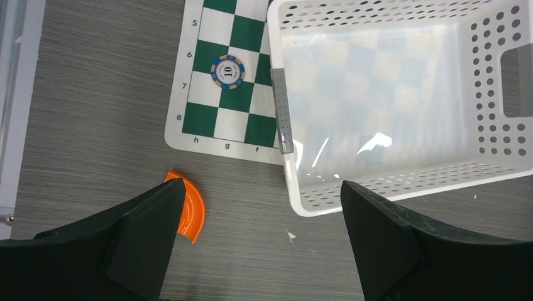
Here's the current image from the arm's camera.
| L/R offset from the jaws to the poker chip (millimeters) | left by 43 |
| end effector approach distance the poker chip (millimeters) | 201 |
